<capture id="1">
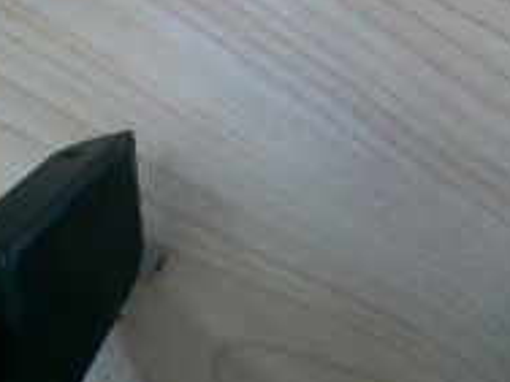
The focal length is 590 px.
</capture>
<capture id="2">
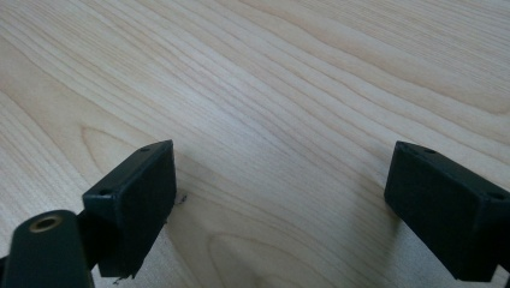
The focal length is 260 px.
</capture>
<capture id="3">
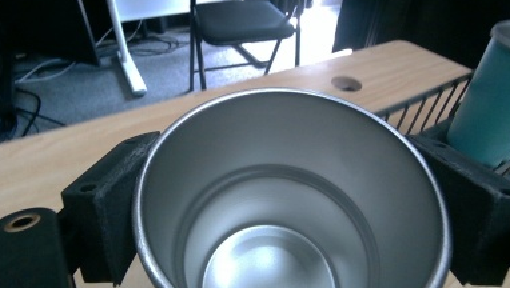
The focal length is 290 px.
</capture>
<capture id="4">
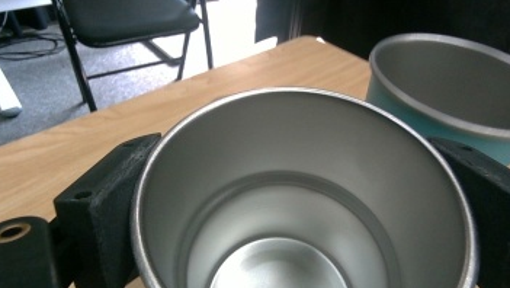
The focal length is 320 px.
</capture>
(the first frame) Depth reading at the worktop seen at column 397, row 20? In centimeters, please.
12.0 cm

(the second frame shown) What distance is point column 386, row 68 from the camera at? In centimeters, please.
13.1 cm

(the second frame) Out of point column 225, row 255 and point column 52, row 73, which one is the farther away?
Point column 52, row 73

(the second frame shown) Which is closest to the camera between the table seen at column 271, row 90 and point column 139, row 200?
Point column 139, row 200

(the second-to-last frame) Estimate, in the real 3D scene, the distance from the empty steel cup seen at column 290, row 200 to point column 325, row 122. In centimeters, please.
3.9 cm

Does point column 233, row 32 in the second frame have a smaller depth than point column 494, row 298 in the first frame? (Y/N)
N

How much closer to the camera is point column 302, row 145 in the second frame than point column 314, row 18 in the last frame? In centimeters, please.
135.0 cm

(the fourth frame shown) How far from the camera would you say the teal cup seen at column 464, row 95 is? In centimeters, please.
17.6 cm

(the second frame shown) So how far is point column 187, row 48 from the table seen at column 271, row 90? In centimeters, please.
5.2 cm

